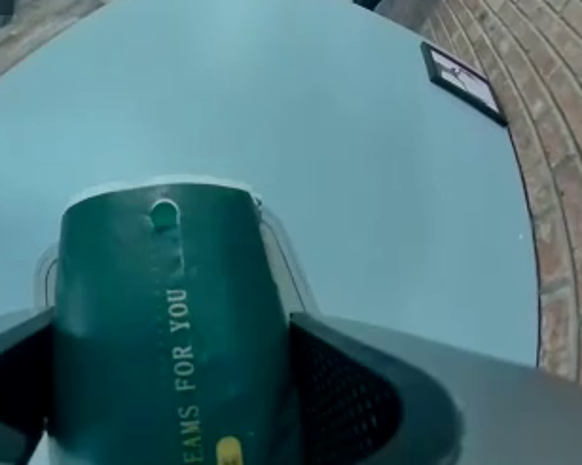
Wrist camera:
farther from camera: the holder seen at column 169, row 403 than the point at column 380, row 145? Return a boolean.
False
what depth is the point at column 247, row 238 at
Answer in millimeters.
89 millimeters
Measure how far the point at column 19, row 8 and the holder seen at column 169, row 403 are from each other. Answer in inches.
102.4 inches
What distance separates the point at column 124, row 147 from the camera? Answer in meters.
0.245 meters
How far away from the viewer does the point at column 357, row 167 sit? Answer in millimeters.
351 millimeters
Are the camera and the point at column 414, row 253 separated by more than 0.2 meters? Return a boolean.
True
